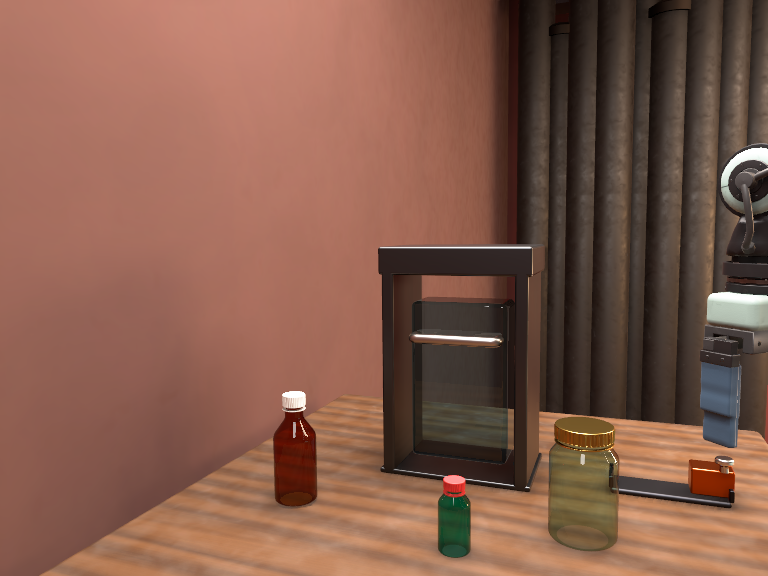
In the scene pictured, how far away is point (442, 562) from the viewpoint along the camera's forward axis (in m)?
0.657

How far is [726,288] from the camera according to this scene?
0.577m

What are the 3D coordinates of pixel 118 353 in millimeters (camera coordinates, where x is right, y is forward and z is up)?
(-349, 813, -86)

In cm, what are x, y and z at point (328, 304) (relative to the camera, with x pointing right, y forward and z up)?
(-12.5, 139.7, -3.7)

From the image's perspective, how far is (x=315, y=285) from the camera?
1.335 metres

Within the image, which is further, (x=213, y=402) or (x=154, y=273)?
(x=213, y=402)

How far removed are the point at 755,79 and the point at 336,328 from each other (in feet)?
7.858

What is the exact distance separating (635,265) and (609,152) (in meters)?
0.551

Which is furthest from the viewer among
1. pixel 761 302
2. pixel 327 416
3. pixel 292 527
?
pixel 327 416

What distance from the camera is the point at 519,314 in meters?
0.811

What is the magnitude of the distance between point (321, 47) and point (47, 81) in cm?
73.8

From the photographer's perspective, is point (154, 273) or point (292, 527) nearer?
point (292, 527)

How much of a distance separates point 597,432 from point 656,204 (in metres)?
2.476

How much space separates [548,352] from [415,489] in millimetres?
2433

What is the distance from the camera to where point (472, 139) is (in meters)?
2.701

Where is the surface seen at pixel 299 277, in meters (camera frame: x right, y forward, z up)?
(-0.173, 1.268, 0.022)

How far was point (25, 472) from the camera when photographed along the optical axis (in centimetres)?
68.8

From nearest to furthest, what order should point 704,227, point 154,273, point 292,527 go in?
point 292,527 → point 154,273 → point 704,227

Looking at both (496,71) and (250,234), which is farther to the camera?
(496,71)

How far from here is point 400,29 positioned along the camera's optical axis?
1.804 metres

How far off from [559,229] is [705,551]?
8.240 ft

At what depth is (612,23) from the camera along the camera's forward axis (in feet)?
9.242

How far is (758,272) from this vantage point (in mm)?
541
